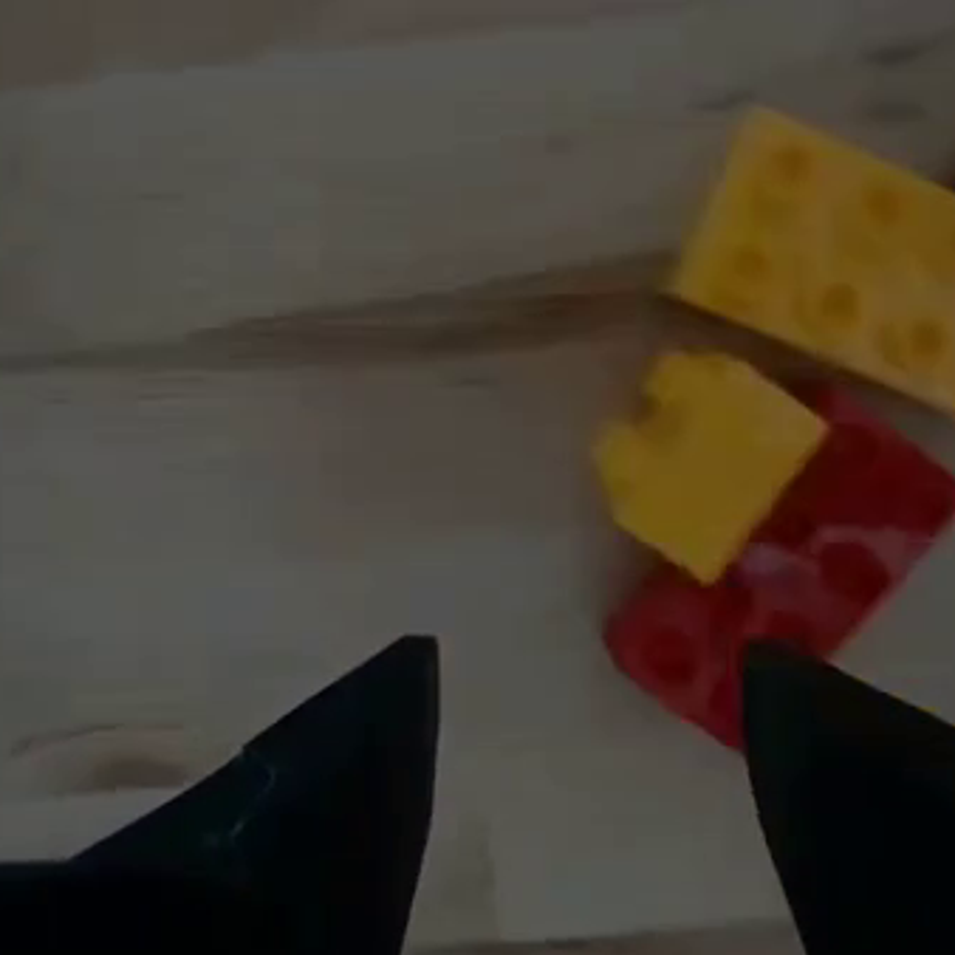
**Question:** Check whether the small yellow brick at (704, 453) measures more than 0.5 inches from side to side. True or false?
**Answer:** true

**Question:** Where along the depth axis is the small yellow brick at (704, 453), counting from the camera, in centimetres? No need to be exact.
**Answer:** 15 centimetres

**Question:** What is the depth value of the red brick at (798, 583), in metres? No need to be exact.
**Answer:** 0.16 metres

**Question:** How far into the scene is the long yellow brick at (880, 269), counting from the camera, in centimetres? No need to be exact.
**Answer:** 15 centimetres

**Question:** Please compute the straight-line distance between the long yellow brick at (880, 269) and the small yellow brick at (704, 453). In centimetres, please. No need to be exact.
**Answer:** 4 centimetres

